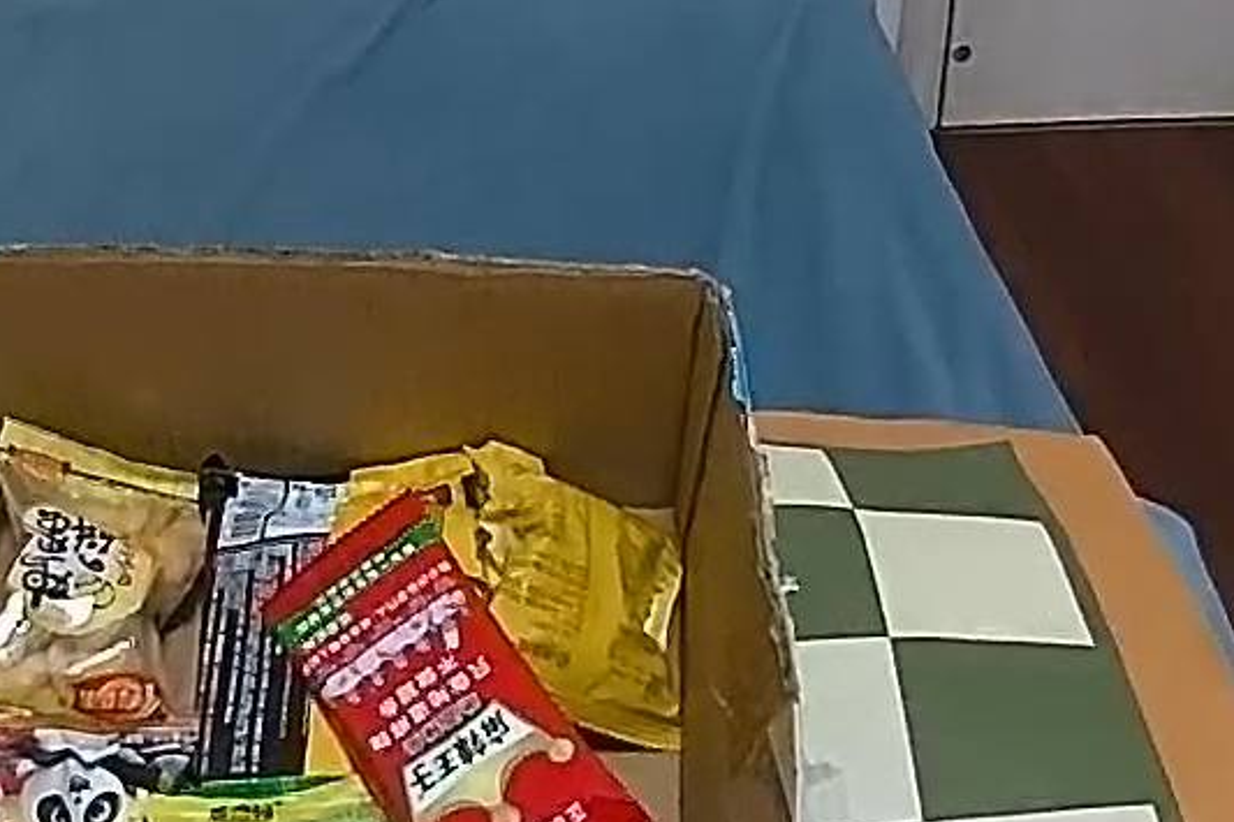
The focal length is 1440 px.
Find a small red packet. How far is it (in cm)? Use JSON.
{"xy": [508, 813], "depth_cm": 35.6}
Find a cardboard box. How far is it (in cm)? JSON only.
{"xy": [302, 364], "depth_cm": 45.2}
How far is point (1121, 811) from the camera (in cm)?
41.8
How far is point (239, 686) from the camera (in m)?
0.405
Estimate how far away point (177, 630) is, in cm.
42.4
